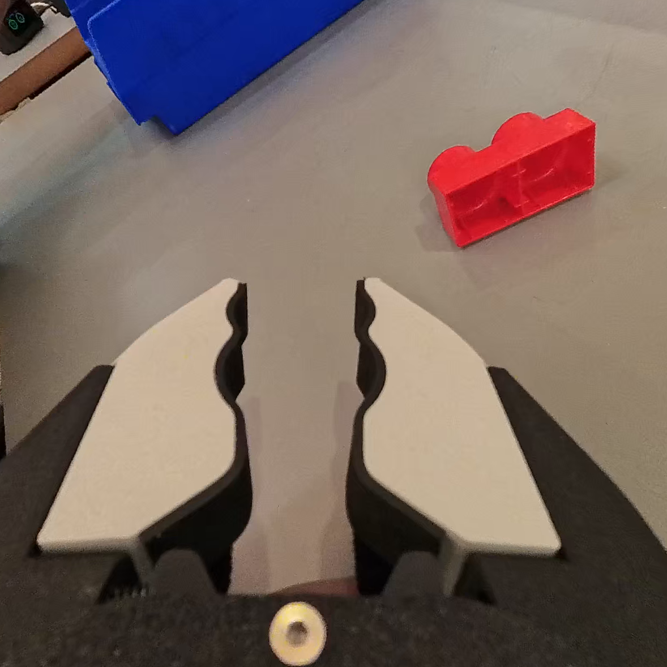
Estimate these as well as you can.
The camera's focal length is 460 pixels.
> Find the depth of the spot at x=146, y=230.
Around 321 mm.
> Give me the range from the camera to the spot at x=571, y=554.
Estimated at 64 mm.
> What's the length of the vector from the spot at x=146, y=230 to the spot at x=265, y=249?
My estimate is 113 mm.
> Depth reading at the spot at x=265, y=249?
Depth: 265 mm.
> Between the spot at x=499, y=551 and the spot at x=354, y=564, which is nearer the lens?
The nearer one is the spot at x=499, y=551.
